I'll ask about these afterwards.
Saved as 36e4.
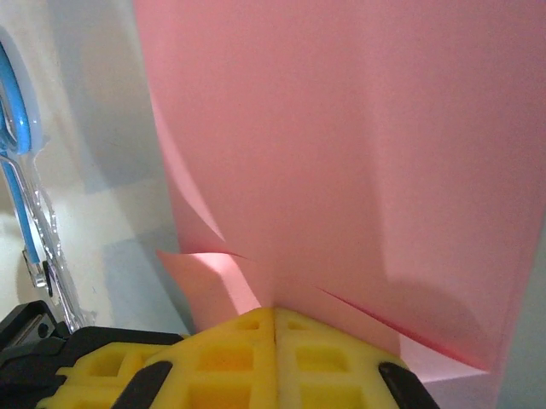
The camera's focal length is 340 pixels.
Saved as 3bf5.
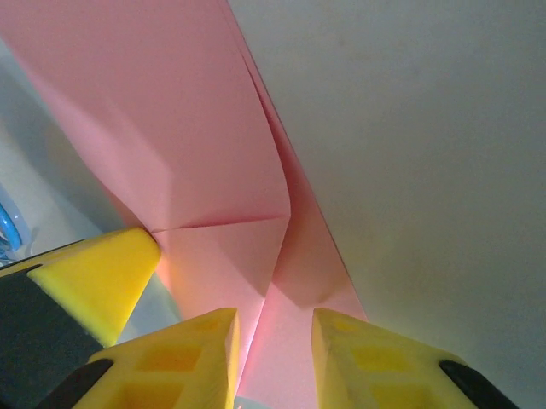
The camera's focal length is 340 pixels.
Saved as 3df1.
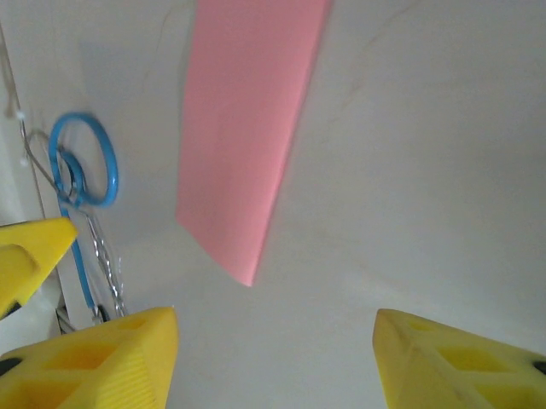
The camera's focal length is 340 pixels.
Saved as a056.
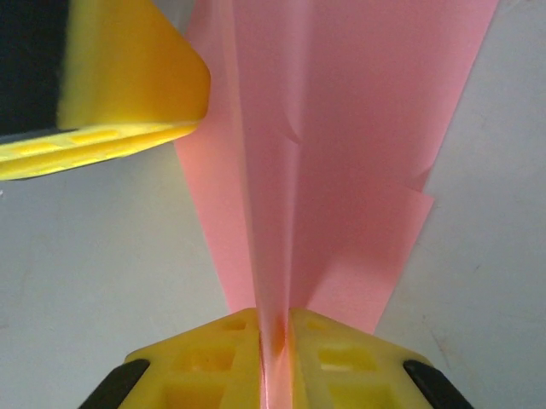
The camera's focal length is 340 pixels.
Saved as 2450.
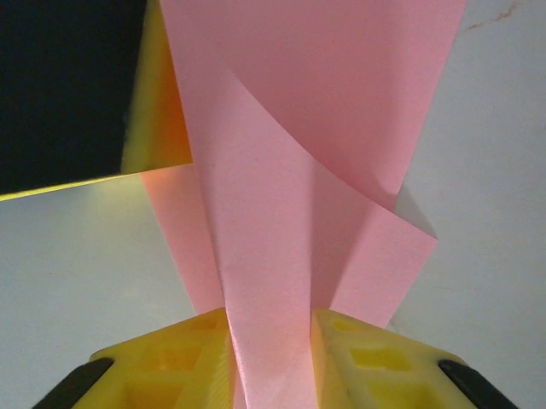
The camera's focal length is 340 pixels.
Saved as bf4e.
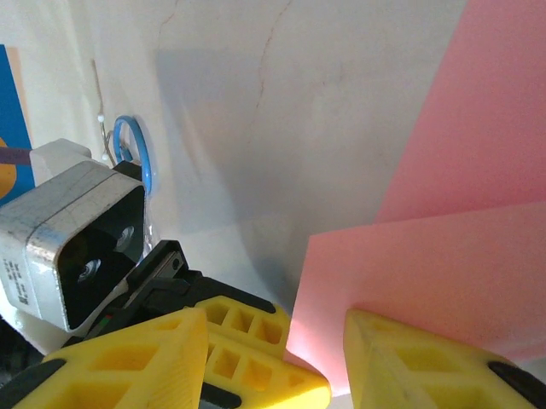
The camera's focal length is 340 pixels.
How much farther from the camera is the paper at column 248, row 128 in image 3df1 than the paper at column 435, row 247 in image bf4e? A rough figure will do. 0.11 m
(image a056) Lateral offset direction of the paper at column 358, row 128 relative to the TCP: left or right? Right
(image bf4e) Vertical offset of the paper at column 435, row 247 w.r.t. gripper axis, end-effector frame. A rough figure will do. Up by 0.02 m
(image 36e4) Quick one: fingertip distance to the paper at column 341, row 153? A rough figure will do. 0.05 m
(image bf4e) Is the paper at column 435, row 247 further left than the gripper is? No
